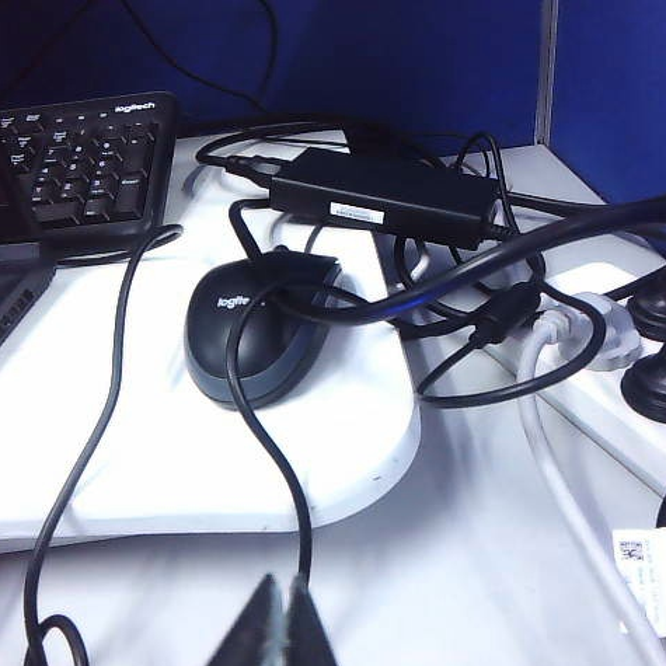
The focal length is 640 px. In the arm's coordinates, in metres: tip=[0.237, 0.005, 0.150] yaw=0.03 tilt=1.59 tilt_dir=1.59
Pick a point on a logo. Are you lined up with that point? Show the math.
Logo: at (226, 302)
Where the gripper would land if lowered vertically: below the picture
Error right in the picture ≈ -0.045 m
Error up in the picture ≈ 0.165 m
Picture right, in the arm's axes = (cos(yaw), sin(yaw)) = (cos(0.03), sin(0.03)) = (1.000, 0.030)
Picture up, in the arm's axes = (-sin(yaw), cos(yaw)) = (-0.030, 1.000)
Move = error right × picture right + error up × picture up = -0.045 × (1.000, 0.030) + 0.165 × (-0.030, 1.000) = (-0.050, 0.164) m
Goal = tip + move = (0.237, 0.005) + (-0.050, 0.164) = (0.187, 0.169) m
Length of the move = √((-0.050)² + 0.164²) = 0.171 m
Lined up (within 0.02 m)? 0.171 ≥ 0.02, so no
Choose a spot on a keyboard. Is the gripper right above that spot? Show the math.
Keyboard: at (89, 160)
Where the gripper would land if lowered vertically: below the picture
Error right in the picture ≈ -0.175 m
Error up in the picture ≈ 0.375 m
Picture right, in the arm's axes = (cos(yaw), sin(yaw)) = (cos(0.03), sin(0.03)) = (1.000, 0.030)
Picture up, in the arm's axes = (-sin(yaw), cos(yaw)) = (-0.030, 1.000)
Move = error right × picture right + error up × picture up = -0.175 × (1.000, 0.030) + 0.375 × (-0.030, 1.000) = (-0.186, 0.370) m
Goal = tip + move = (0.237, 0.005) + (-0.186, 0.370) = (0.051, 0.375) m
Length of the move = √((-0.186)² + 0.370²) = 0.414 m
Lined up (within 0.02 m)? 0.414 ≥ 0.02, so no
